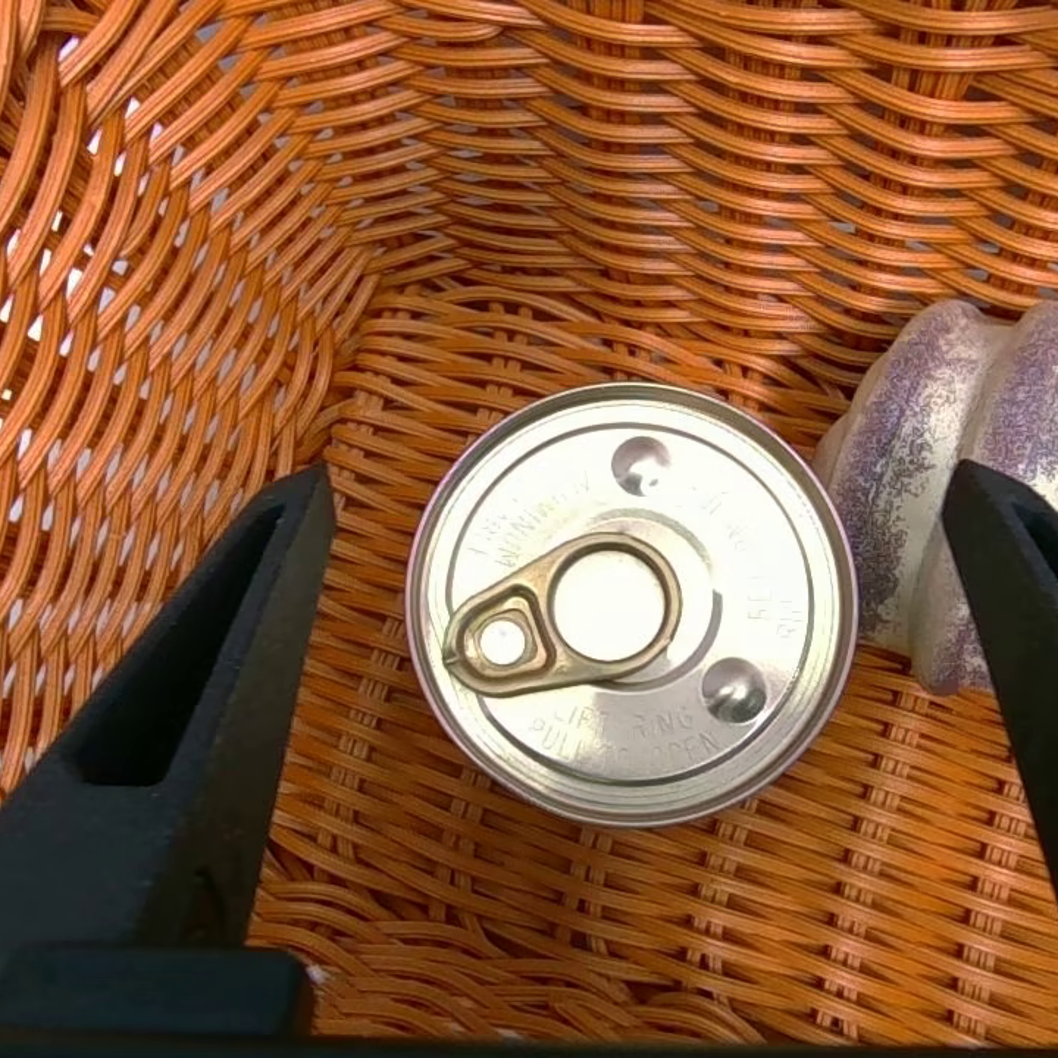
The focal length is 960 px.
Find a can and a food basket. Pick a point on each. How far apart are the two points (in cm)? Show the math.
Can: pixel (634, 585), depth ~ 14.7 cm
Food basket: pixel (247, 232), depth ~ 16.6 cm
Difference across the image ~ 8.9 cm
Depth difference = 16.6 - 14.7 = 1.9 cm
Total distance = sqrt(difference across the image**2 + depth difference**2) = sqrt(8.9**2 + 1.9**2) = 9.1 cm
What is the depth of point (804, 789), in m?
0.171
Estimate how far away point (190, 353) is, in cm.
16.1
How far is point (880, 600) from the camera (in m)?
0.150
